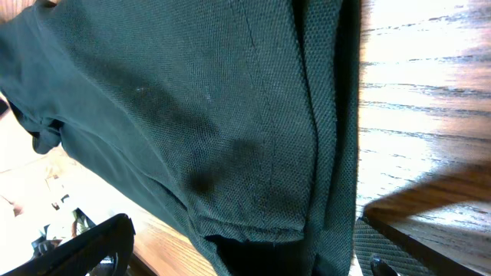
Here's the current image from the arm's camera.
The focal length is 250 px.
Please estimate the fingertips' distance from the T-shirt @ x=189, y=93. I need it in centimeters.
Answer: roughly 6.1 centimeters
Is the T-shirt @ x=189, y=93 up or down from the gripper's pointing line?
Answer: up
